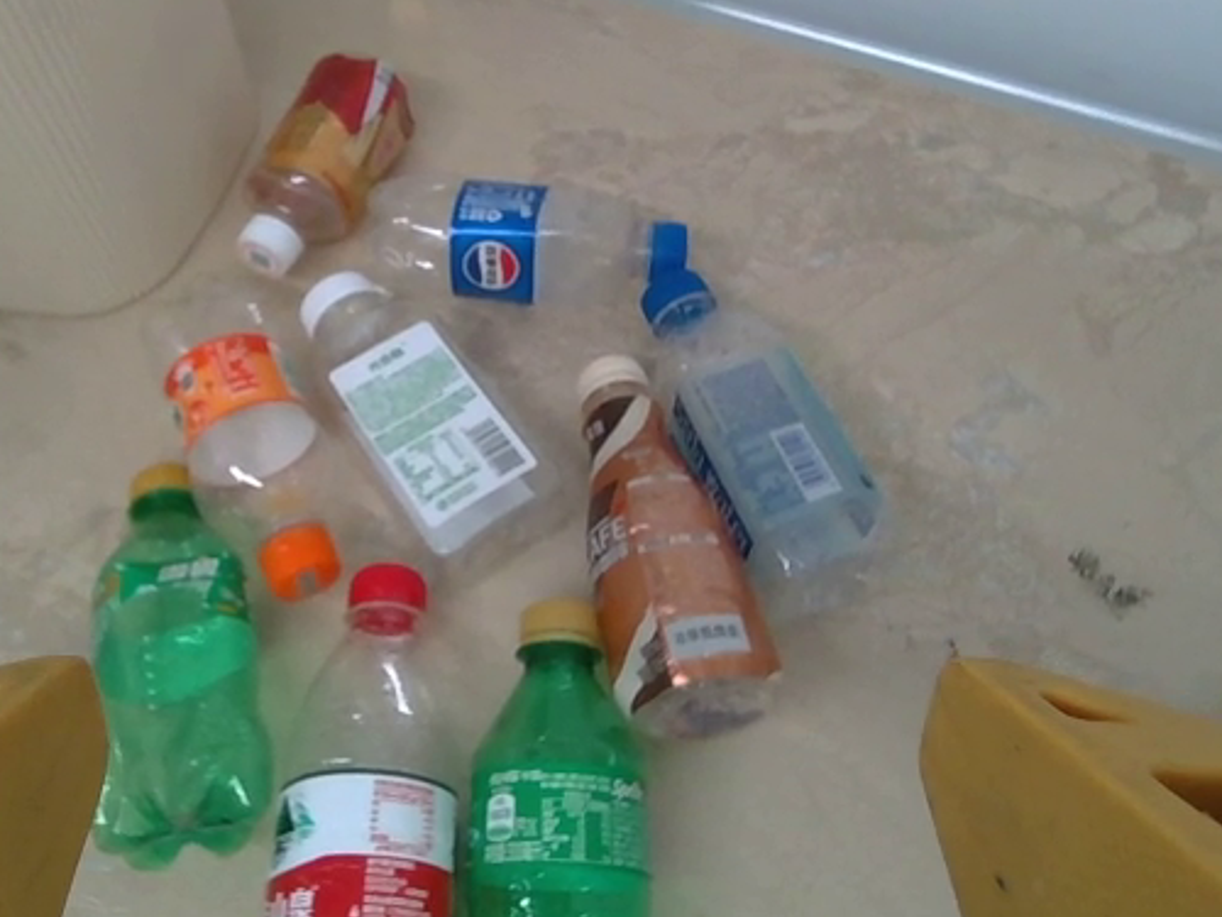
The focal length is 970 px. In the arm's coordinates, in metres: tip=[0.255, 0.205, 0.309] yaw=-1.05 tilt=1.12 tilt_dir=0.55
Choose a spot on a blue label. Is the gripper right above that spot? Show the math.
Blue label: pixel (519, 240)
Where the gripper would land: below the image
Error right in the image ≈ -0.014 m
Error up in the image ≈ 0.289 m
Image right, in the arm's axes = (cos(yaw), sin(yaw)) = (cos(-1.05), sin(-1.05)) = (0.498, -0.867)
Image up, in the arm's axes = (-sin(yaw), cos(yaw)) = (0.867, 0.498)
Move = error right * image right + error up * image up = -0.014 * (0.498, -0.867) + 0.289 * (0.867, 0.498) = (0.244, 0.156) m
Target = tip + move = (0.255, 0.205) + (0.244, 0.156) = (0.499, 0.361) m
Length of the move = sqrt(0.244^2 + 0.156^2) = 0.290 m
Lined up (within 0.02 m)? 0.290 >= 0.02, so no
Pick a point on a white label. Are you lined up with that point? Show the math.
White label: pixel (426, 416)
Where the gripper would land: below the image
Error right in the image ≈ -0.054 m
Error up in the image ≈ 0.201 m
Image right, in the arm's axes = (cos(yaw), sin(yaw)) = (cos(-1.05), sin(-1.05)) = (0.498, -0.867)
Image up, in the arm's axes = (-sin(yaw), cos(yaw)) = (0.867, 0.498)
Move = error right * image right + error up * image up = -0.054 * (0.498, -0.867) + 0.201 * (0.867, 0.498) = (0.147, 0.147) m
Target = tip + move = (0.255, 0.205) + (0.147, 0.147) = (0.402, 0.352) m
Length of the move = sqrt(0.147^2 + 0.147^2) = 0.208 m
Lined up (within 0.02 m)? 0.208 >= 0.02, so no
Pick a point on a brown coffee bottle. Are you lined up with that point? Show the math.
Brown coffee bottle: pixel (670, 566)
Where the gripper would land: below the image
Error right in the image ≈ 0.042 m
Error up in the image ≈ 0.121 m
Image right, in the arm's axes = (cos(yaw), sin(yaw)) = (cos(-1.05), sin(-1.05)) = (0.498, -0.867)
Image up, in the arm's axes = (-sin(yaw), cos(yaw)) = (0.867, 0.498)
Move = error right * image right + error up * image up = 0.042 * (0.498, -0.867) + 0.121 * (0.867, 0.498) = (0.126, 0.024) m
Target = tip + move = (0.255, 0.205) + (0.126, 0.024) = (0.381, 0.229) m
Length of the move = sqrt(0.126^2 + 0.024^2) = 0.128 m
Lined up (within 0.02 m)? 0.128 >= 0.02, so no
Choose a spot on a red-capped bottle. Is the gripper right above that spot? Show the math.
Red-capped bottle: pixel (360, 805)
Where the gripper would land: below the image
Error right in the image ≈ -0.063 m
Error up in the image ≈ 0.041 m
Image right, in the arm's axes = (cos(yaw), sin(yaw)) = (cos(-1.05), sin(-1.05)) = (0.498, -0.867)
Image up, in the arm's axes = (-sin(yaw), cos(yaw)) = (0.867, 0.498)
Move = error right * image right + error up * image up = -0.063 * (0.498, -0.867) + 0.041 * (0.867, 0.498) = (0.004, 0.075) m
Target = tip + move = (0.255, 0.205) + (0.004, 0.075) = (0.259, 0.280) m
Length of the move = sqrt(0.004^2 + 0.075^2) = 0.075 m
Lined up (within 0.02 m)? 0.075 >= 0.02, so no
